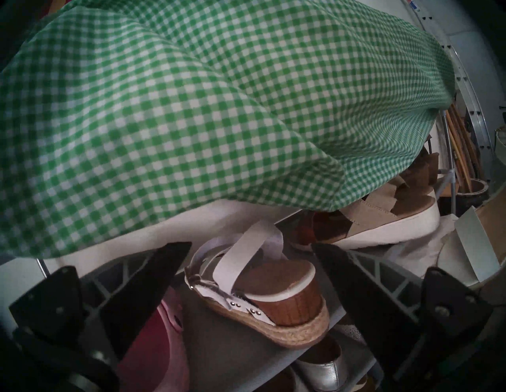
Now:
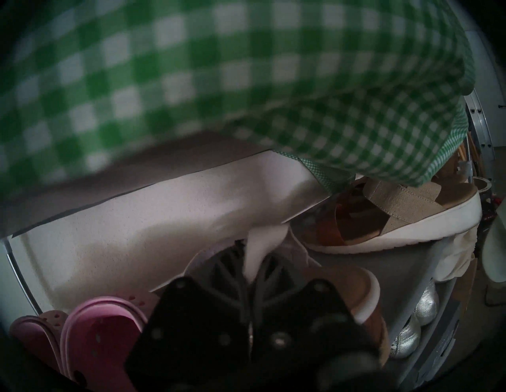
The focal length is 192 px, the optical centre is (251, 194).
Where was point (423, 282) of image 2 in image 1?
hidden
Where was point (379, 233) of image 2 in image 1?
[346, 236]
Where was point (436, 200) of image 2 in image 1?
[391, 211]
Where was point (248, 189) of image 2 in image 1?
hidden
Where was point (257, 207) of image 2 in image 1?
[250, 211]
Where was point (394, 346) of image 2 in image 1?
hidden
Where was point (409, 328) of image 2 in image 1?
hidden
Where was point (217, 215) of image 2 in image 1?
[216, 218]
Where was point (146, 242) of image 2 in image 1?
[156, 241]
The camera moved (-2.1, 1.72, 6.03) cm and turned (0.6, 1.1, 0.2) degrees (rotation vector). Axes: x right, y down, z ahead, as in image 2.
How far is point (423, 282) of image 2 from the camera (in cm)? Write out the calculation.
Match in image 1: hidden, so can't triangulate
Estimated depth ≈ 14.4 cm
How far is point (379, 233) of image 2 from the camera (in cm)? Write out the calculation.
Match in image 1: (346, 236)
Lens distortion: too large to triangulate
Estimated depth ≈ 22.1 cm
